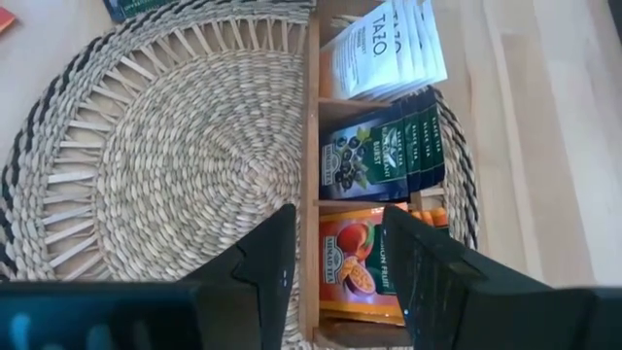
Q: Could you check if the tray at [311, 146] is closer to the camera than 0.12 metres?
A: no
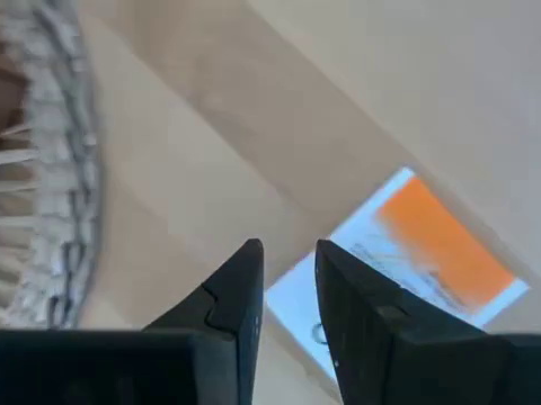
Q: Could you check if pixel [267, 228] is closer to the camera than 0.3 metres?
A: yes
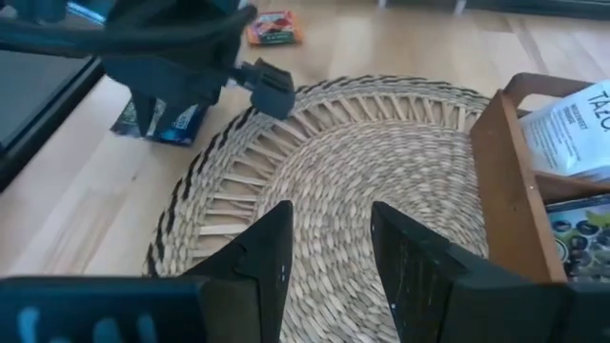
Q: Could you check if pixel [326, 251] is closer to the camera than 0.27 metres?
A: yes
